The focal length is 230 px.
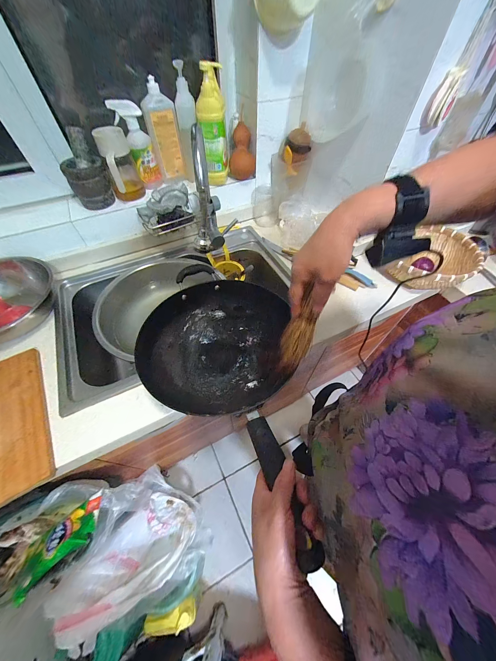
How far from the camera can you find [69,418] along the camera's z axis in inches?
19.50

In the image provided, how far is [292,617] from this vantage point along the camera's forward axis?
214 millimetres

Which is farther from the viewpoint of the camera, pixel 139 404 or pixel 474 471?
pixel 139 404

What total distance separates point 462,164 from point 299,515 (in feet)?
1.41

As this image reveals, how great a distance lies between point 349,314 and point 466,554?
651 millimetres

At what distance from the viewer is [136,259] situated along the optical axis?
0.79 meters

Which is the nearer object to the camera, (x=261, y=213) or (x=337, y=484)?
(x=337, y=484)

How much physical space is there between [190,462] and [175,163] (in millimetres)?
1243

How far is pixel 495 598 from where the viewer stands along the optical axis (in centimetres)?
11.8

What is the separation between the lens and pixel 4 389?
0.52 m

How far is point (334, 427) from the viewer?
0.995ft

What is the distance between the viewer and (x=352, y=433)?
243 mm

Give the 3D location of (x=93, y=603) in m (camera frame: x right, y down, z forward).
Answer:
(-0.398, 0.705, 0.606)

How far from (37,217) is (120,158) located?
0.29m

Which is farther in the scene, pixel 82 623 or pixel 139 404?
pixel 82 623

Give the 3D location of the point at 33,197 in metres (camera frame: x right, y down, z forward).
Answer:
(-0.633, -0.393, 0.693)

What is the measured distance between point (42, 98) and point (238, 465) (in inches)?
56.56

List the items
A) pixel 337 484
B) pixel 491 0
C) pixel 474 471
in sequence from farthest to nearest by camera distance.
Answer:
pixel 491 0, pixel 337 484, pixel 474 471

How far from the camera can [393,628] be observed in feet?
0.47

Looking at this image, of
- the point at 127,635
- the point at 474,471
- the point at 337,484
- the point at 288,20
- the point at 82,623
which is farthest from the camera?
the point at 127,635

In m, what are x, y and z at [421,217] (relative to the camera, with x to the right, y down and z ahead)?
(0.203, -0.132, 0.274)

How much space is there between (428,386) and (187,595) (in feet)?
3.50

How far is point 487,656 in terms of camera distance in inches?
4.37
